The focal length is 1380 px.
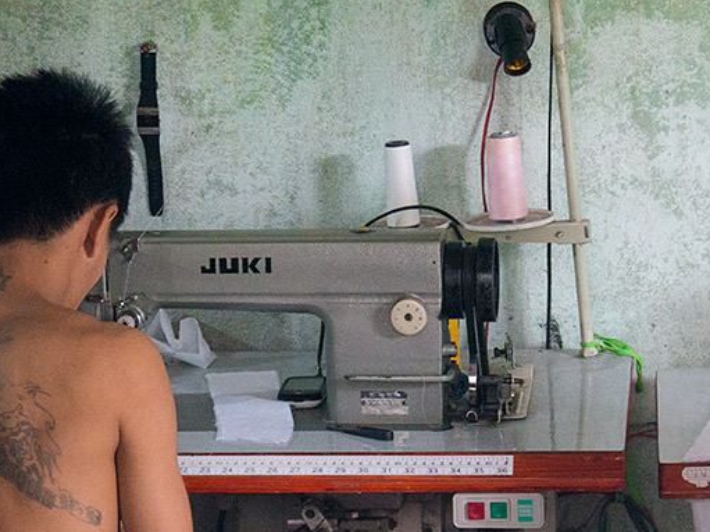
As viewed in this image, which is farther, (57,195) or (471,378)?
(471,378)

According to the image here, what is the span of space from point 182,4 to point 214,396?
2.72 feet

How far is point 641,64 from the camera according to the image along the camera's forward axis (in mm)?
2616

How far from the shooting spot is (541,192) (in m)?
2.71

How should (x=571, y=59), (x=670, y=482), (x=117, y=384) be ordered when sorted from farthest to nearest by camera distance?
1. (x=571, y=59)
2. (x=670, y=482)
3. (x=117, y=384)

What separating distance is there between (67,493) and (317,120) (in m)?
1.34

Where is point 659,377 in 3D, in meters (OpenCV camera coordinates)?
(0.59, 0.22, 2.65)

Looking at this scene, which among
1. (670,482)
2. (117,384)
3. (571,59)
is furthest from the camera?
(571,59)

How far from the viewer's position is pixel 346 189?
2801 mm

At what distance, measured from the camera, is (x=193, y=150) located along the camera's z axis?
285 centimetres

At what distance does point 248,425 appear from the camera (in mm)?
2288

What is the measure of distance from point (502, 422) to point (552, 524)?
0.64ft

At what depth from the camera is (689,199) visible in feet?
8.71

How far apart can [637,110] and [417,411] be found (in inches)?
31.8

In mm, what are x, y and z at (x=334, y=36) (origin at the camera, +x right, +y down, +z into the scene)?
(-42, -454, 2735)

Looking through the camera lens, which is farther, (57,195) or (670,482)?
(670,482)

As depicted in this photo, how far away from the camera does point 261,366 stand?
2.71 m

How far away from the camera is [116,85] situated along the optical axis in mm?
2863

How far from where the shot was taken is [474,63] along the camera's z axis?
269cm

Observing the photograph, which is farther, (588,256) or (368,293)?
(588,256)

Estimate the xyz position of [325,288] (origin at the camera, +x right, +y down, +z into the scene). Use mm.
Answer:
(-45, 34, 2222)

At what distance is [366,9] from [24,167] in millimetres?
1188

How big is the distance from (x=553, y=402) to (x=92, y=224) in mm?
964
